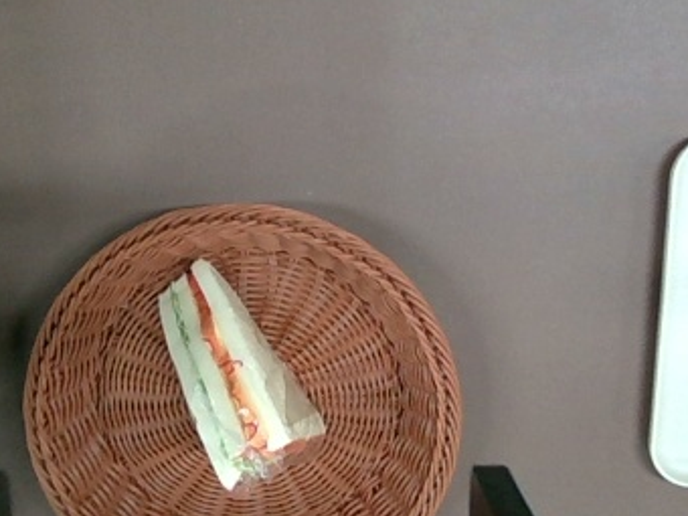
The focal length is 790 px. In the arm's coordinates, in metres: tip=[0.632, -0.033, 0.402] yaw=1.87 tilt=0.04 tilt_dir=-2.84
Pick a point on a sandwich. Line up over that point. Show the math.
Sandwich: pixel (239, 375)
Going straight down, the gripper lands at: (321, 232)
Gap right in the image ≈ -0.050 m
Gap up in the image ≈ -0.081 m
Image right, in the arm's axes = (cos(yaw), sin(yaw)) = (cos(1.87), sin(1.87)) = (-0.295, 0.956)
Image up, in the arm's axes = (-sin(yaw), cos(yaw)) = (-0.956, -0.295)
Move = gap right × image right + gap up × image up = -0.050 × (-0.295, 0.956) + (-0.081) × (-0.956, -0.295) = (0.092, -0.024) m
Goal = tip + move = (0.632, -0.033) + (0.092, -0.024) = (0.724, -0.057) m
Length of the move = √(0.092² + (-0.024)²) = 0.095 m
Already lined up (within 0.02 m)? 0.095 ≥ 0.02, so no
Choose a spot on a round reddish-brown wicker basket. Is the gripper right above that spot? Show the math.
Round reddish-brown wicker basket: pixel (98, 474)
Going straight down, the gripper lands at: (321, 232)
Gap right in the image ≈ -0.165 m
Gap up in the image ≈ -0.177 m
Image right, in the arm's axes = (cos(yaw), sin(yaw)) = (cos(1.87), sin(1.87)) = (-0.295, 0.956)
Image up, in the arm's axes = (-sin(yaw), cos(yaw)) = (-0.956, -0.295)
Move = gap right × image right + gap up × image up = -0.165 × (-0.295, 0.956) + (-0.177) × (-0.956, -0.295) = (0.218, -0.106) m
Goal = tip + move = (0.632, -0.033) + (0.218, -0.106) = (0.850, -0.139) m
Length of the move = √(0.218² + (-0.106)²) = 0.242 m
Lined up (within 0.02 m)? 0.242 ≥ 0.02, so no
